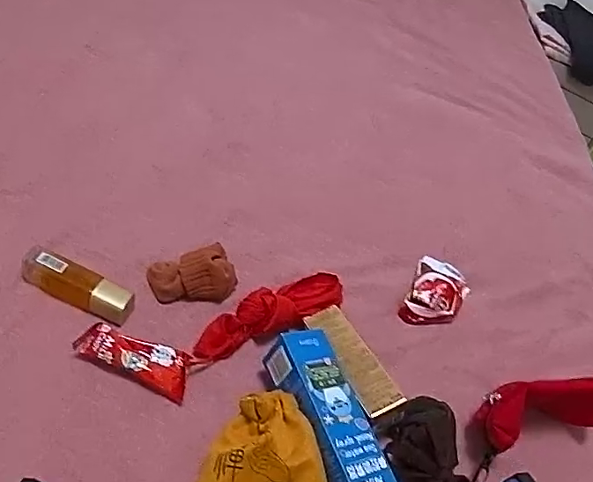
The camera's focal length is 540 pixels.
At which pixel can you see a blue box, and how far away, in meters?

<337, 435>, 0.403 m

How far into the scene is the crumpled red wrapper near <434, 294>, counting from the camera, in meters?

The crumpled red wrapper near <434, 294> sits 0.567 m from the camera.

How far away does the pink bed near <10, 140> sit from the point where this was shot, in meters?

The camera is separated from the pink bed near <10, 140> by 0.620 m.

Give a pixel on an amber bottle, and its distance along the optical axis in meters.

<77, 285>, 0.476 m

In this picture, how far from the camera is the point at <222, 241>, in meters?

Seen from the camera, the point at <222, 241> lies at a depth of 0.580 m.

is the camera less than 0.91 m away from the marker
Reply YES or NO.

This photo doesn't show any marker.

